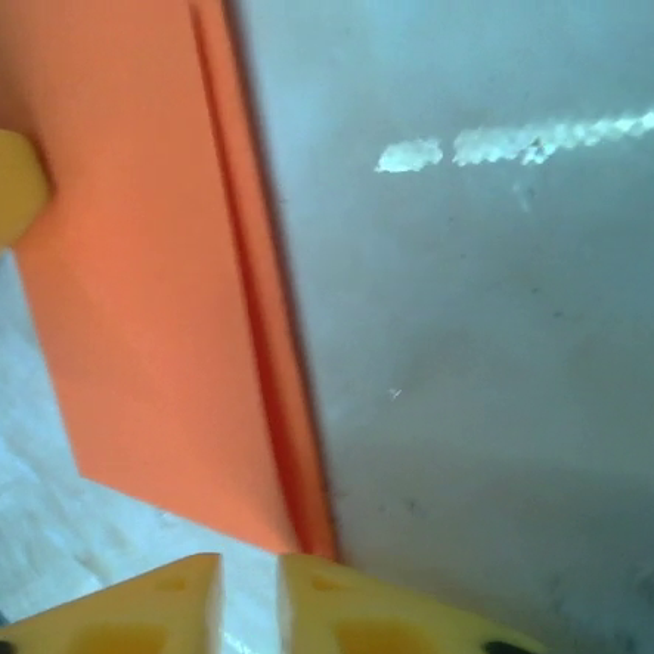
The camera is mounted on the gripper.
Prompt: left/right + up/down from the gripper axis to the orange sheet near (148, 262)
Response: Left: 1.9cm and up: 4.2cm

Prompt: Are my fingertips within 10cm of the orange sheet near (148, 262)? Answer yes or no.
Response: Yes

